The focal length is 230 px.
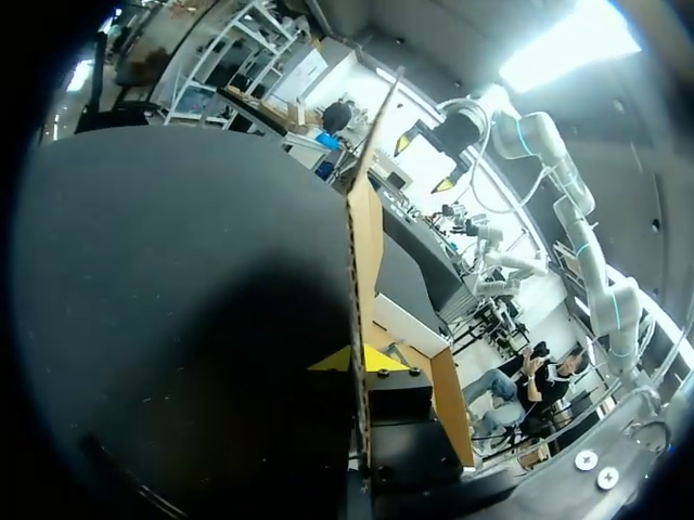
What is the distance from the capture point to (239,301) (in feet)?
0.58

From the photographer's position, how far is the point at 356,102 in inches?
148.12

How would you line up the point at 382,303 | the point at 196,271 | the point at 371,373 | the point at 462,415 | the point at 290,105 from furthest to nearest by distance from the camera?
the point at 290,105 → the point at 382,303 → the point at 462,415 → the point at 196,271 → the point at 371,373

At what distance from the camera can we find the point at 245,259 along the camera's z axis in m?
0.22

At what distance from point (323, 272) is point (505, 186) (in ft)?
16.46

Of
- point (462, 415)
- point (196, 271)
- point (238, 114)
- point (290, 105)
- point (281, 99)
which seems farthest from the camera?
point (281, 99)

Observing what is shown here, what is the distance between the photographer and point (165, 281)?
13.1 centimetres

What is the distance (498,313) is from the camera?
1.77 metres

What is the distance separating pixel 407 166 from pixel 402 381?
4.72m

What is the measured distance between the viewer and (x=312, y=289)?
0.857 ft

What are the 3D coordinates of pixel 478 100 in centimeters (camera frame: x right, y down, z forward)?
(25.9, -35.6, 33.4)

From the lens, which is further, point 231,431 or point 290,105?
point 290,105

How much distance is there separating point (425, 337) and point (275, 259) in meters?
0.23

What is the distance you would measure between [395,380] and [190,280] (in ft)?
0.56

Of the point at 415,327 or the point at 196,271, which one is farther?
the point at 415,327

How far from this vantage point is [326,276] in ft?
0.99

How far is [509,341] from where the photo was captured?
3902 mm

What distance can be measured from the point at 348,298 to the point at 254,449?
224 mm

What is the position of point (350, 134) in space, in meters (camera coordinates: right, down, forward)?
(-0.120, -2.686, 4.055)

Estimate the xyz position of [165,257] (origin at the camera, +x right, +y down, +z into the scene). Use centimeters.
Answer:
(-16.1, -0.9, 14.2)

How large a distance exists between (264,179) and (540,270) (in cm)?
155.4

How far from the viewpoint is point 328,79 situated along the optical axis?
3231 mm

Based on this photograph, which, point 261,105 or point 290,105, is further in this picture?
point 290,105
